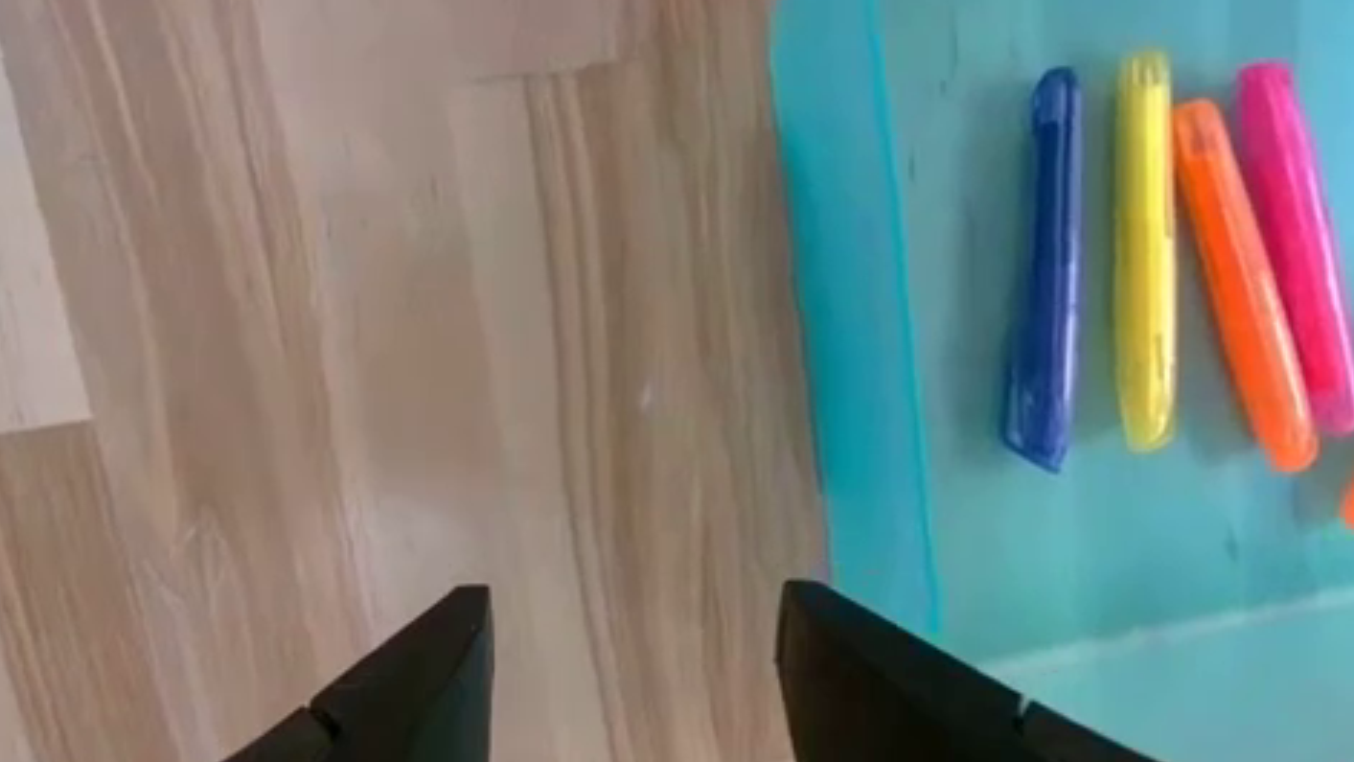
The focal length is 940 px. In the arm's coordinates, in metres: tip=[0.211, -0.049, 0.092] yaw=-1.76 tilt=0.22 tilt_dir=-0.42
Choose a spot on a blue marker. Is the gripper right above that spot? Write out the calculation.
Blue marker: at (1042, 363)
Spot straight below the gripper: (583, 470)
Offset right in the picture ≈ 0.102 m
Offset up in the picture ≈ 0.025 m
Picture right, in the arm's axes = (cos(yaw), sin(yaw)) = (cos(-1.76), sin(-1.76)) = (-0.188, -0.982)
Picture up, in the arm's axes = (-sin(yaw), cos(yaw)) = (0.982, -0.188)
Move = offset right × picture right + offset up × picture up = 0.102 × (-0.188, -0.982) + 0.025 × (0.982, -0.188) = (0.005, -0.105) m
New position = tip + move = (0.211, -0.049) + (0.005, -0.105) = (0.216, -0.154) m
Distance to move = √(0.005² + (-0.105)²) = 0.105 m
Lined up (within 0.02 m)? 0.105 ≥ 0.02, so no
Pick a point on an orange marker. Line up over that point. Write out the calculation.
Orange marker: at (1240, 274)
Spot straight below the gripper: (583, 470)
Offset right in the picture ≈ 0.146 m
Offset up in the picture ≈ 0.045 m
Picture right, in the arm's axes = (cos(yaw), sin(yaw)) = (cos(-1.76), sin(-1.76)) = (-0.188, -0.982)
Picture up, in the arm's axes = (-sin(yaw), cos(yaw)) = (0.982, -0.188)
Move = offset right × picture right + offset up × picture up = 0.146 × (-0.188, -0.982) + 0.045 × (0.982, -0.188) = (0.017, -0.152) m
New position = tip + move = (0.211, -0.049) + (0.017, -0.152) = (0.228, -0.201) m
Distance to move = √(0.017² + (-0.152)²) = 0.153 m
Lined up before moving (within 0.02 m)? 0.153 ≥ 0.02, so no
